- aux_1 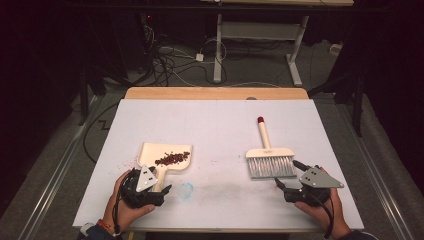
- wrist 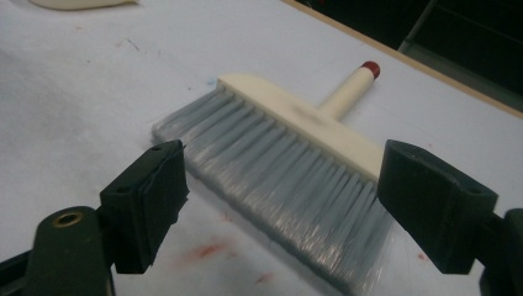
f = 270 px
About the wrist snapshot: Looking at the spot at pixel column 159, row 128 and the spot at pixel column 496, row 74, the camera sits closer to the spot at pixel column 159, row 128.
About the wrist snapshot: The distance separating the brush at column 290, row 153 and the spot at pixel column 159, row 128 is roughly 8.5 cm.
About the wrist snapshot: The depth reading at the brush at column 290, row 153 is 17.6 cm.
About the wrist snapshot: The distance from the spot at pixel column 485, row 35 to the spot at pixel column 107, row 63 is 160.7 cm.
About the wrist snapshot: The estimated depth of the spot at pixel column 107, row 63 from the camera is 22.3 cm.
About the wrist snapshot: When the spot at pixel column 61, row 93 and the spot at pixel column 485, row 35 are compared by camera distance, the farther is the spot at pixel column 485, row 35.
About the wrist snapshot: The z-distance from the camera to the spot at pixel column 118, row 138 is 17.4 cm.
